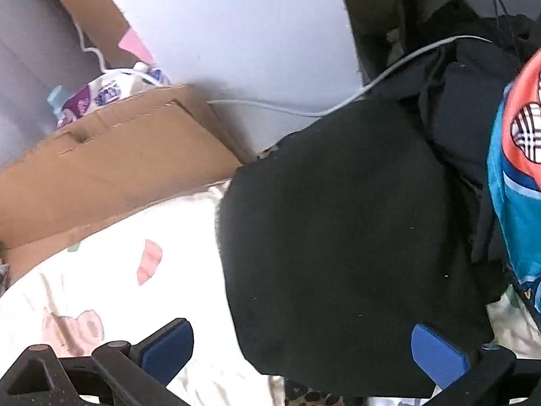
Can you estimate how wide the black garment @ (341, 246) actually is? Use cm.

I'd say 26.1 centimeters.

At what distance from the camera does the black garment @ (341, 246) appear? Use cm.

About 37.6 centimeters.

